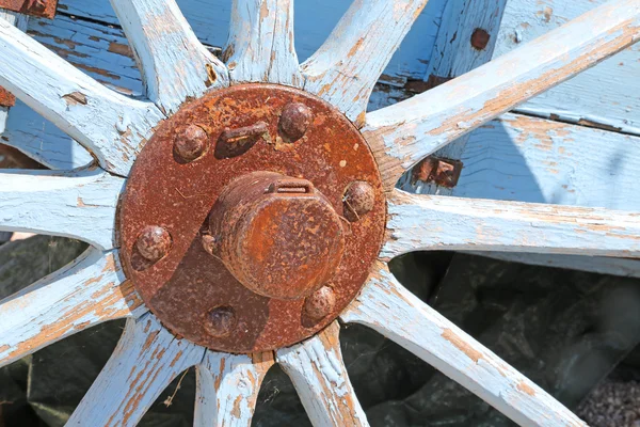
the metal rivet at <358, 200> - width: 3 centimeters.
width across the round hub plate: 19 centimeters.
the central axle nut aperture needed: 9 centimeters.
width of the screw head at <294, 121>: 3 centimeters.
